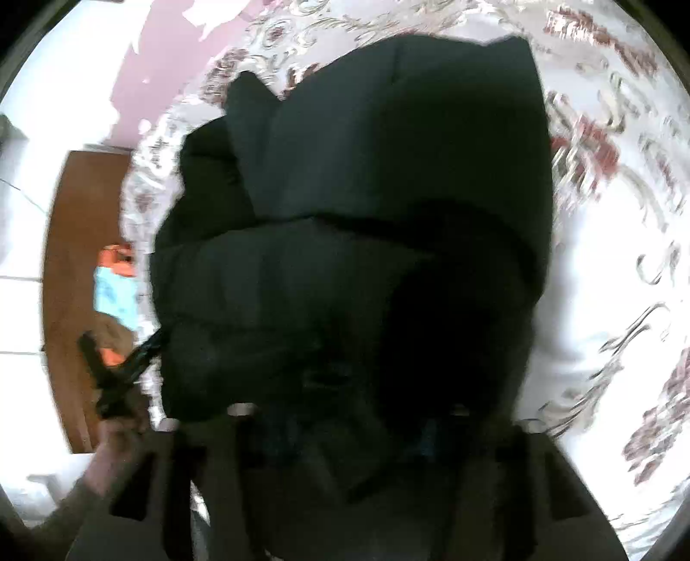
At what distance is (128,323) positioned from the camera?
0.737 meters

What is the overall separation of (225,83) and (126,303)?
2.741 feet

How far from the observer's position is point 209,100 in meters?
0.450

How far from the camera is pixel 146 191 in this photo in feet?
2.554

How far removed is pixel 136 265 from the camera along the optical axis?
76.9cm

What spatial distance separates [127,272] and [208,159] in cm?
81.1

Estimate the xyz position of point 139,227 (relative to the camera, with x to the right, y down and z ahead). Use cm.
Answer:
(-83.1, -25.5, 79.1)

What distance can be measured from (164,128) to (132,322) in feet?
2.284

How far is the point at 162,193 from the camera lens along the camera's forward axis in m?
0.666

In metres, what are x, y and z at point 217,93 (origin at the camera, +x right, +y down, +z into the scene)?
(-0.306, -0.464, 0.434)

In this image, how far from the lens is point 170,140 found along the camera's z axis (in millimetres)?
581

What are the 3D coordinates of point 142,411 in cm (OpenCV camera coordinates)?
(-28.6, 16.6, 25.4)

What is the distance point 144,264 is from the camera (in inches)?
28.61

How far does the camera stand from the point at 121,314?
0.744 meters

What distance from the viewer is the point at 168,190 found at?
2.081 feet
